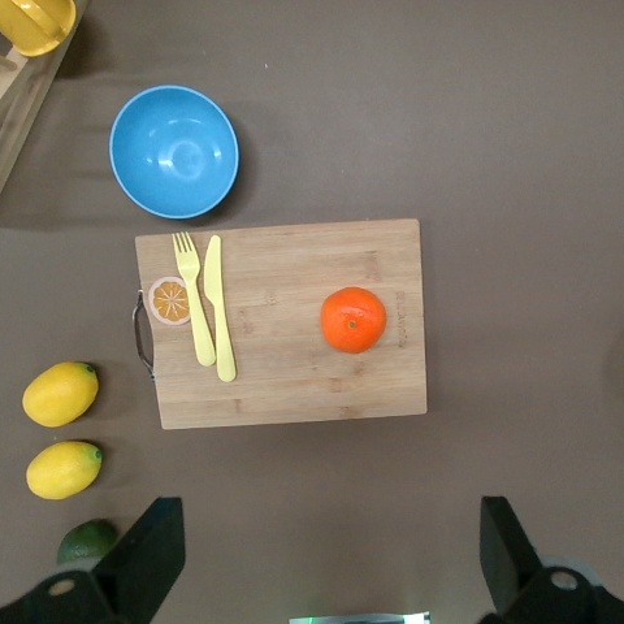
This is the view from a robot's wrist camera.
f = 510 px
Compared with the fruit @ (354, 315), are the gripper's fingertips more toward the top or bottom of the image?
Bottom
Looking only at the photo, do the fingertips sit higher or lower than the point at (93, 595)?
Higher
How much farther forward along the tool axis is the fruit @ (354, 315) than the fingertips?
Approximately 38.2 centimeters
